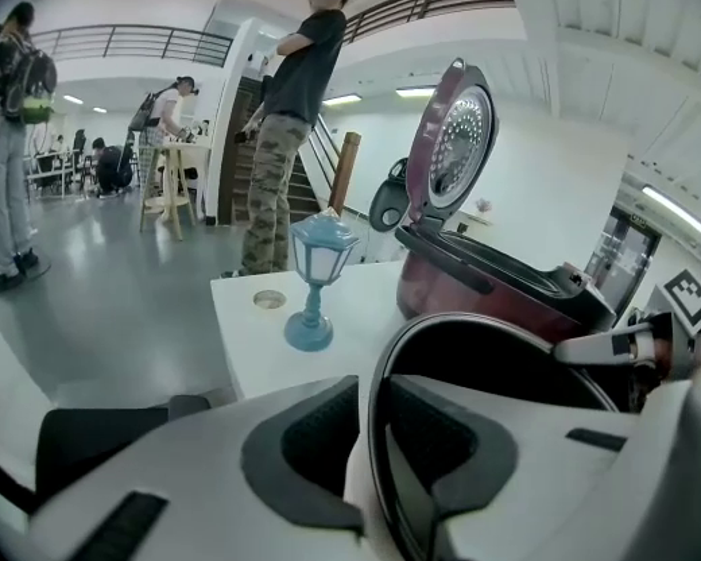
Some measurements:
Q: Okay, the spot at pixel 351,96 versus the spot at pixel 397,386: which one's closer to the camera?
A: The spot at pixel 397,386.
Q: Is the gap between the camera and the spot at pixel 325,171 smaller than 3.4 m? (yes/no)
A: Yes.
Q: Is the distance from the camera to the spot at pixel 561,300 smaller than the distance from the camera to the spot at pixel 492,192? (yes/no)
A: Yes.
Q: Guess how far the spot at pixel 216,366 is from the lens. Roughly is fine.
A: About 0.7 m.
